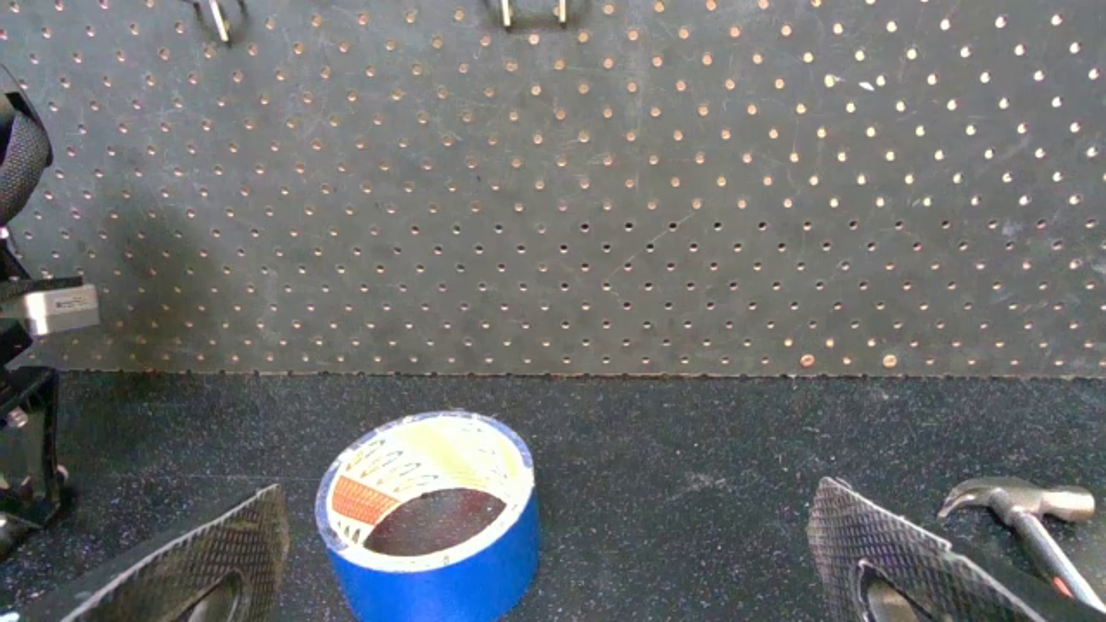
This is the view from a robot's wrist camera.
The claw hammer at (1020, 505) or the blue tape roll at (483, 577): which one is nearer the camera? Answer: the blue tape roll
